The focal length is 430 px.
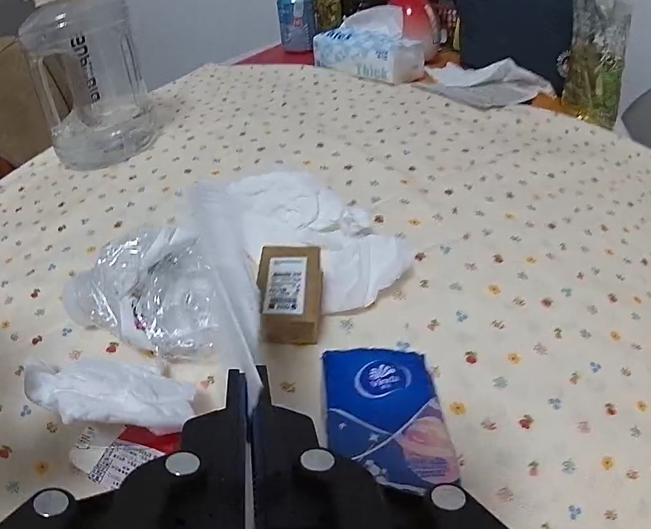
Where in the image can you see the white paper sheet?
[224, 266]

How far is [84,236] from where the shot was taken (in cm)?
29.5

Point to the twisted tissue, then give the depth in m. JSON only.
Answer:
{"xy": [117, 391], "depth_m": 0.152}

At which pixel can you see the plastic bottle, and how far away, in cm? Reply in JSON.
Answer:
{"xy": [151, 294], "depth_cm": 20.7}

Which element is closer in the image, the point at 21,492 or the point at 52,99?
the point at 21,492

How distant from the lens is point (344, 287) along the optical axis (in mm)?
238

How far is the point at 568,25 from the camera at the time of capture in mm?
467

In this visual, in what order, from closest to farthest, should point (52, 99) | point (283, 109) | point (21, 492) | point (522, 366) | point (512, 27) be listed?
point (21, 492) → point (522, 366) → point (52, 99) → point (283, 109) → point (512, 27)

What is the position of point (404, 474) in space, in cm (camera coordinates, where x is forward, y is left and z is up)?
(14.6, -3.3, -7.8)

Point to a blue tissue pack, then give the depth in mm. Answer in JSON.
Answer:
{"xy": [390, 418], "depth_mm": 164}

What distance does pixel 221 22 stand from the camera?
1.071m

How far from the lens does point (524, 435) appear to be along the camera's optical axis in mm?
178

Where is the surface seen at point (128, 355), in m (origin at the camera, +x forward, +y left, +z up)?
(0.213, 0.107, -0.051)

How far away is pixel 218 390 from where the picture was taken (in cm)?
19.8

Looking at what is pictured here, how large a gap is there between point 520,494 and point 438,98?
45.9 cm

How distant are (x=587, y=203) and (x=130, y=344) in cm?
37.5

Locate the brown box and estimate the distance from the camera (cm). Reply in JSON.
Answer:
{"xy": [291, 294], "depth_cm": 20.9}

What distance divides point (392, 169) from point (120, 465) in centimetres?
30.0

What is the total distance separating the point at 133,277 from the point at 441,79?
20.70 inches

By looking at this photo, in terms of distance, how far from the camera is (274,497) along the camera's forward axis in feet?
0.238

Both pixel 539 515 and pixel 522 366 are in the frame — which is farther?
pixel 522 366

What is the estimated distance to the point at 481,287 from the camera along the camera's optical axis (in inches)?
9.95
